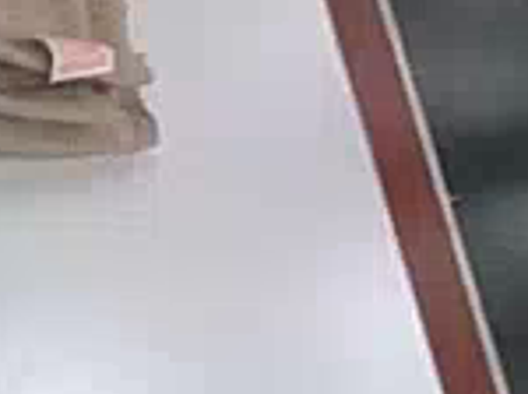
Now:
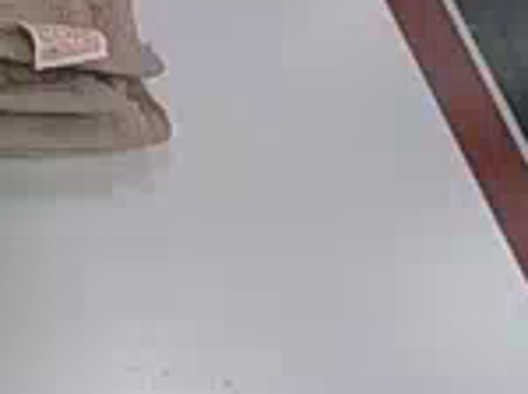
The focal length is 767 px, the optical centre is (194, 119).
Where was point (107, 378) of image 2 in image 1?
out of view
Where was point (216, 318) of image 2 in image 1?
out of view
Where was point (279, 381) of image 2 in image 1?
out of view
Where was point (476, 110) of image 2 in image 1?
[405, 154]
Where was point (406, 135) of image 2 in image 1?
[374, 306]
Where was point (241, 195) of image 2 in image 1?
out of view
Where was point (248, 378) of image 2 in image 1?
out of view
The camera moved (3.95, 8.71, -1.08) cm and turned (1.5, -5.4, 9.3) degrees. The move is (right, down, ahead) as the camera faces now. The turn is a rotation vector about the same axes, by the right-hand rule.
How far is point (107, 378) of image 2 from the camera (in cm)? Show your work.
Same point in image 1: out of view, so can't triangulate
Depth ≈ 23.8 cm
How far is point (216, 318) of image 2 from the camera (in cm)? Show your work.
Same point in image 1: out of view, so can't triangulate
Depth ≈ 27.9 cm
